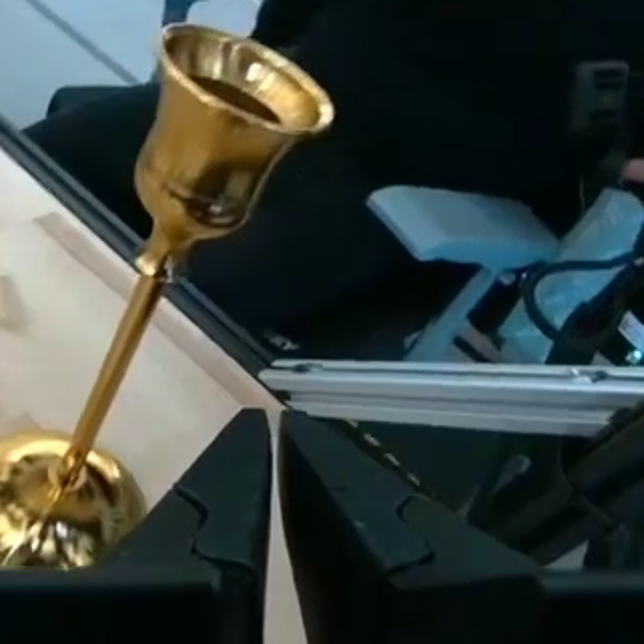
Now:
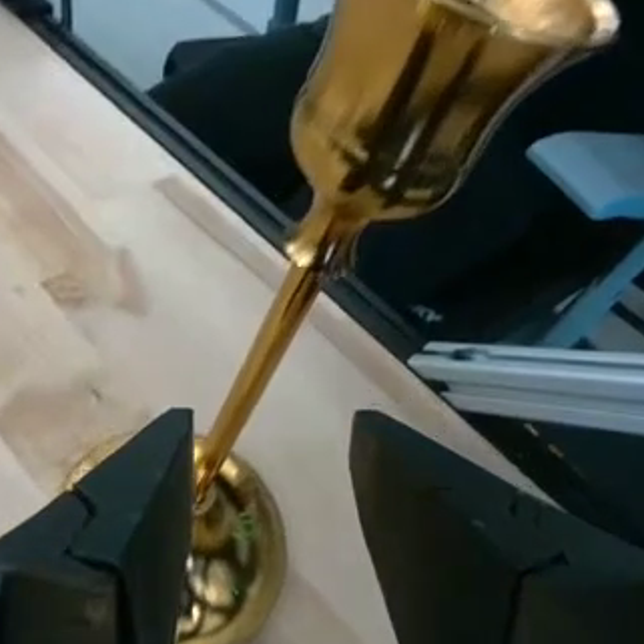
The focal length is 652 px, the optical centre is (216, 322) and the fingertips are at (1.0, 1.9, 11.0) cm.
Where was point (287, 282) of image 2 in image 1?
[138, 291]
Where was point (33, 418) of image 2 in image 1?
out of view
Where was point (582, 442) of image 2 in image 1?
[396, 435]
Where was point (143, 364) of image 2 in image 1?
[23, 375]
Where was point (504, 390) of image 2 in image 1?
[334, 396]
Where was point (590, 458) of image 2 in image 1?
[403, 447]
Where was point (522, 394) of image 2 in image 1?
[348, 398]
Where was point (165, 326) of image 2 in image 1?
[44, 343]
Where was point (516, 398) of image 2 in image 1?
[344, 402]
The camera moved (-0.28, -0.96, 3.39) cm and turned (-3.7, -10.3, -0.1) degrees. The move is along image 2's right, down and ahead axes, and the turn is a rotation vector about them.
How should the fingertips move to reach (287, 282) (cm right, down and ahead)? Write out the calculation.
Match in image 1: (138, 291)
Lens distortion: small
With the camera's turn undone = (138, 291) rotated by (3.7, 10.3, 0.1) degrees = (256, 249)
Parallax in y = 249 - 282 = -33 px
Pixels from centre = 249 - 322 = -73 px
Depth = (focal length * move down - pixels from centre * move ahead) / parallax = (652 * (-0.96) - (-73) * 3.39) / (-33) = (-625.92 - (-247.47)) / (-33) = -378.45 / (-33) = 11.5 cm
Right of the camera = (x - centre x) * depth / focal length = (287 - 216) * 11.5 / 652 = 1.3 cm
Down from the camera = (y - centre y) * depth / focal length = (282 - 322) * 11.5 / 652 = -0.7 cm
Offset = (right, down, depth) - fingertips = (1.3, -0.7, 11.5) - (1.0, 1.9, 11.0) = (0.3, -2.6, 0.5) cm
Between the fingers? no
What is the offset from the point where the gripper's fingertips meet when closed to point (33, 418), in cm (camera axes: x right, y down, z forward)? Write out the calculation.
Match in image 1: out of view, so can't triangulate
Depth ~ 18.5 cm
Right of the camera = (x - centre x) * depth / focal length = (33 - 216) * 18.5 / 652 = -5.2 cm
Down from the camera = (y - centre y) * depth / focal length = (418 - 322) * 18.5 / 652 = 2.7 cm
Offset = (right, down, depth) - fingertips = (-5.2, 2.7, 18.5) - (1.0, 1.9, 11.0) = (-6.2, 0.8, 7.5) cm
Between the fingers? no
